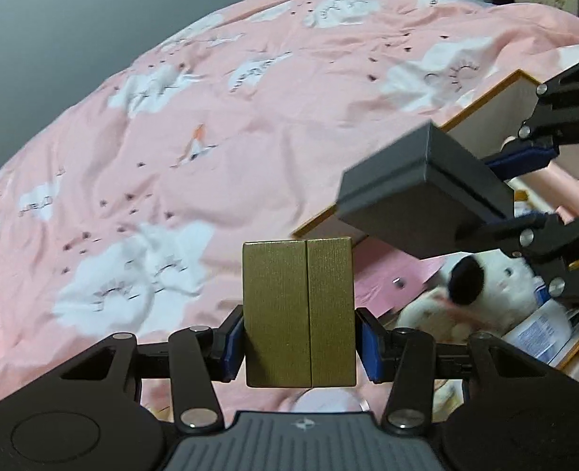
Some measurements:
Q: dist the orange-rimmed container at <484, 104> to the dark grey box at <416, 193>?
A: 226 millimetres
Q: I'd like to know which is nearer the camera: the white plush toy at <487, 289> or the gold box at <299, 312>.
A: The gold box is closest.
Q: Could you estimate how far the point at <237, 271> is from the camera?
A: 381 millimetres.
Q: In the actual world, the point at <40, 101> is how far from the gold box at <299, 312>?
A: About 2144 millimetres, straight-line.
